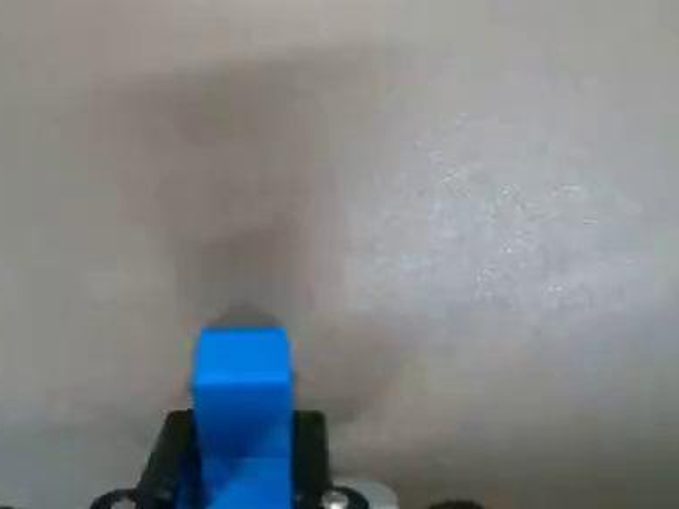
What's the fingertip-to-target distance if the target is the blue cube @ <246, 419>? 1.9 cm
